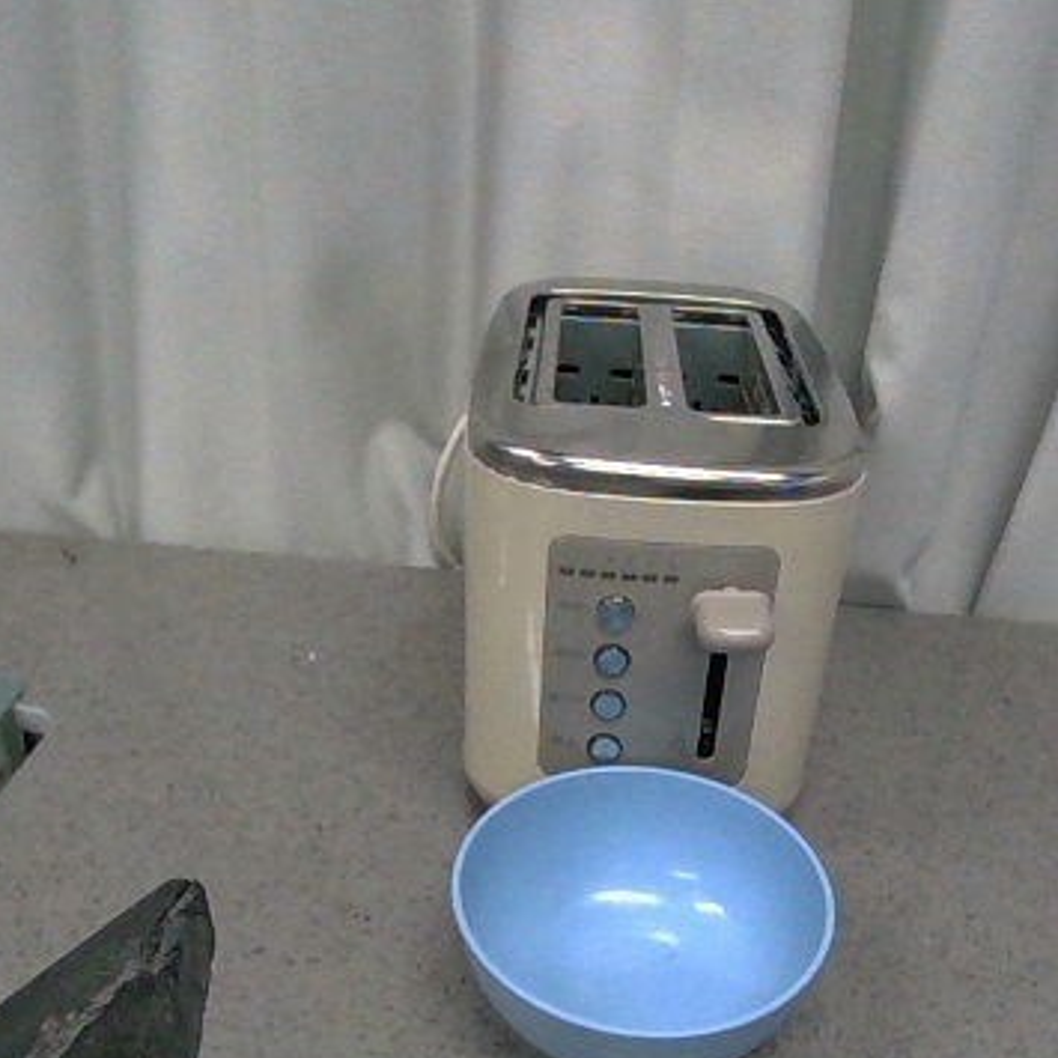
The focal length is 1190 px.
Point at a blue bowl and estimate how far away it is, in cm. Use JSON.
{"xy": [648, 919], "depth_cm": 47.7}
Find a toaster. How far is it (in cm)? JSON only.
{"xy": [698, 442], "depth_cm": 42.7}
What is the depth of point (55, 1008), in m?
0.079
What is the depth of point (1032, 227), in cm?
59.8
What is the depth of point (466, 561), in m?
0.472
